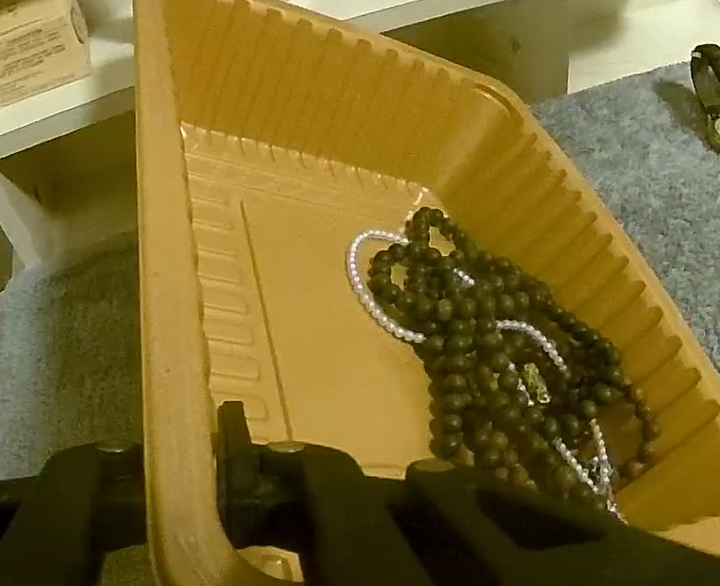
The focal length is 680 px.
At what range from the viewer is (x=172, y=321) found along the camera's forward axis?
131mm

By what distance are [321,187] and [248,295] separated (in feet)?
0.291

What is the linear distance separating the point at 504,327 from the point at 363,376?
0.215ft

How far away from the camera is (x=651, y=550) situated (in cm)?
7.4

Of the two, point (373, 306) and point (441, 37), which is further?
point (441, 37)

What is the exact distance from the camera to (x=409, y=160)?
34.4 centimetres

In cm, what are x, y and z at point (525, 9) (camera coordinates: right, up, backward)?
(11.3, 17.7, -40.5)

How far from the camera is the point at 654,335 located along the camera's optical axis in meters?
0.247

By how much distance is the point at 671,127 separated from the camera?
0.392 meters

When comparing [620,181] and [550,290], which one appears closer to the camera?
[550,290]

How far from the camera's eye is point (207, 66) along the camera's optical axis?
275 mm

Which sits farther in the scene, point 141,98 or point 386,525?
point 141,98

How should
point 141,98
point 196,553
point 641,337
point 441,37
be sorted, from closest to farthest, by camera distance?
1. point 196,553
2. point 141,98
3. point 641,337
4. point 441,37

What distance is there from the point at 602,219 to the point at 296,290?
0.136 meters

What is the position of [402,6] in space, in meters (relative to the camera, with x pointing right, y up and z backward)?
(0.027, 0.146, -0.332)

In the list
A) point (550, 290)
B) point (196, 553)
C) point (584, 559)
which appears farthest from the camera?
point (550, 290)

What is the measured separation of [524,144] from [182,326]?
23.3cm

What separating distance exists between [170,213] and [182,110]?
0.492 feet

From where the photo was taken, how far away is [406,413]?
243 mm

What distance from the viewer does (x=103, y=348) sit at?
32.3cm

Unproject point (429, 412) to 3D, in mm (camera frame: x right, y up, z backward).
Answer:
(26, -44, -250)

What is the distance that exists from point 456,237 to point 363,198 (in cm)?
4.9

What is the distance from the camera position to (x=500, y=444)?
0.240 m
